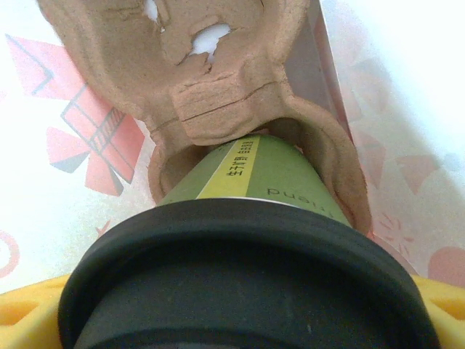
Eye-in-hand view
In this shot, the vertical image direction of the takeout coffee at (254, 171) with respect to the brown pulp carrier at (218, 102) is down.
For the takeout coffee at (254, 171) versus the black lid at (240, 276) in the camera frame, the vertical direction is up.
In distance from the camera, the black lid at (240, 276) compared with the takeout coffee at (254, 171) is closer.
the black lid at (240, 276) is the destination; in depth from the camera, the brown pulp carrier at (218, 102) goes closer
